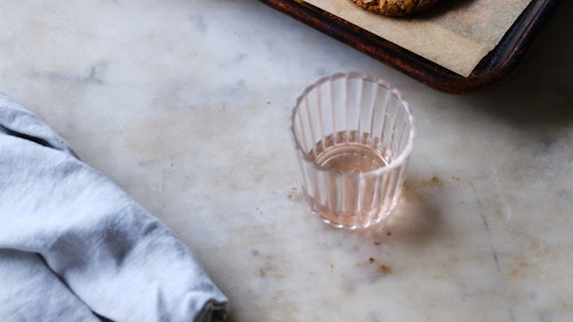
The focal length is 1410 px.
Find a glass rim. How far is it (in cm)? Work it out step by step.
Location: (377, 83)
Edges: (292, 114), (414, 133)
Size in the image = sqrt((414 - 292)^2 + (133 - 114)^2) = 123 px
Real size ≈ 5.1 cm
Depth = focal length * real size / size in the image = 1410 * 5.1 / 123 = 58.5 cm
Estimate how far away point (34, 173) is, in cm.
59.3
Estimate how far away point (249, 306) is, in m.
0.593
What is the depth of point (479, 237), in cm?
61.2
